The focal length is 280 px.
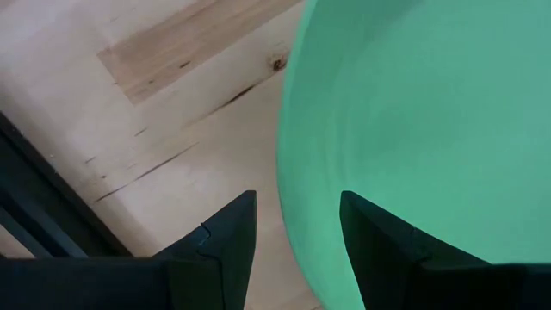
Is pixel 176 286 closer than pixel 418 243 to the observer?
Yes

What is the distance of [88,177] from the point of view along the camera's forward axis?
0.134 metres

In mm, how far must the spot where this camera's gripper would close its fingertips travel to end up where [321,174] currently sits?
27

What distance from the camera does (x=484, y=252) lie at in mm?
156

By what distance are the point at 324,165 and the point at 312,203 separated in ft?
0.061

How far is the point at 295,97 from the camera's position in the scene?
119 millimetres

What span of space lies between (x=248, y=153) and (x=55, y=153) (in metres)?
0.091

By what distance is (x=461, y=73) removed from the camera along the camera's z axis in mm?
128

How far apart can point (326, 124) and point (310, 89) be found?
0.018 metres

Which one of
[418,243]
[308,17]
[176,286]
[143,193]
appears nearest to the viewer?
[176,286]

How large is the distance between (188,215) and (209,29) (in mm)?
89

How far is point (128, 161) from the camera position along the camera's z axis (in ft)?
0.435

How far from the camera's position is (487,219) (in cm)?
15.0

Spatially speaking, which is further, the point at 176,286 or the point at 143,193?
the point at 143,193

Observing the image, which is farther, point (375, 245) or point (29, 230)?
point (29, 230)

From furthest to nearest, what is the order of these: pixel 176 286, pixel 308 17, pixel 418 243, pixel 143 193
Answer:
1. pixel 143 193
2. pixel 308 17
3. pixel 418 243
4. pixel 176 286

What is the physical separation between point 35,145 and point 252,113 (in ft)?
0.335

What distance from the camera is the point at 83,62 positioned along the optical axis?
11.9 cm

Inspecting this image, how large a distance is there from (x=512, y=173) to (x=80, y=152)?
21.6 centimetres

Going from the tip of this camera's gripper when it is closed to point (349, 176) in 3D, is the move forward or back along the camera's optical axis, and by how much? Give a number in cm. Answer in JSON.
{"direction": "forward", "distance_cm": 2.8}

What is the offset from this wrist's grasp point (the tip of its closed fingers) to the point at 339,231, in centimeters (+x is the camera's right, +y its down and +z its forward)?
(2.1, 1.8, 3.0)

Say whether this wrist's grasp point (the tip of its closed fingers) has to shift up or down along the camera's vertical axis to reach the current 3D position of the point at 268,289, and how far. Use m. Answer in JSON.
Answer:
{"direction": "down", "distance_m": 0.056}

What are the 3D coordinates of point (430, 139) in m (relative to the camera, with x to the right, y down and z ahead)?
(0.075, -0.009, 0.136)

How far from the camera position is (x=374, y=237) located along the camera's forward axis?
0.263 feet

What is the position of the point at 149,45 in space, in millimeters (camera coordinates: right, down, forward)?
(-55, -48, 119)

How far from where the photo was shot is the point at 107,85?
0.402ft

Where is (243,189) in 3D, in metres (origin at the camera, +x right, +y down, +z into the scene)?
(-0.017, 0.016, 0.140)
